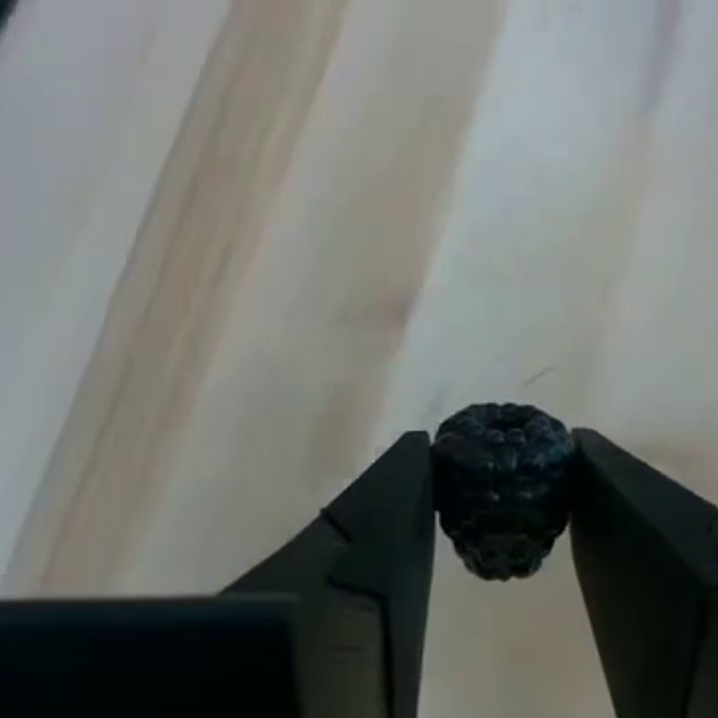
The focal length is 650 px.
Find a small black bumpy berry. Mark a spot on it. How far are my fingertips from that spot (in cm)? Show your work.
Where the fingertips would meet: pixel (512, 466), depth ≈ 10.9 cm
Small black bumpy berry: pixel (499, 475), depth ≈ 9.2 cm
Ahead = object depth - fingertip depth = 9.2 - 10.9 = -1.7 cm
Right of the fingertips ≈ -0.3 cm
Down from the fingertips ≈ -0.2 cm
Distance = √(ahead² + right² + down²) = √((-1.7)² + (-0.3)² + (-0.2)²) = 1.7 cm
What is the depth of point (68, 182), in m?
0.169
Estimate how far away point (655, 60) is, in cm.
17.0
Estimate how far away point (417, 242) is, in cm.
15.9
